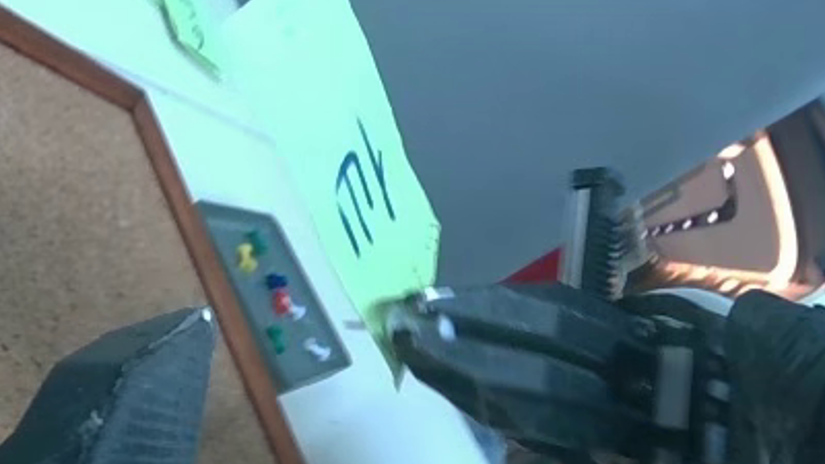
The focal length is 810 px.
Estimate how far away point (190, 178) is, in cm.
38.9
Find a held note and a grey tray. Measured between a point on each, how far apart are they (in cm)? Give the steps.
Held note: at (349, 153), depth ≈ 16.5 cm
Grey tray: at (244, 238), depth ≈ 38.9 cm
Difference in the image plane ≈ 6.8 cm
Depth difference = 38.9 - 16.5 = 22.4 cm
Distance = sqrt(difference in the image plane^2 + depth difference^2) = sqrt(6.8^2 + 22.4^2) = 23.4 cm
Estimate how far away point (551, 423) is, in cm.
17.5
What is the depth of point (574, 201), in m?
0.222
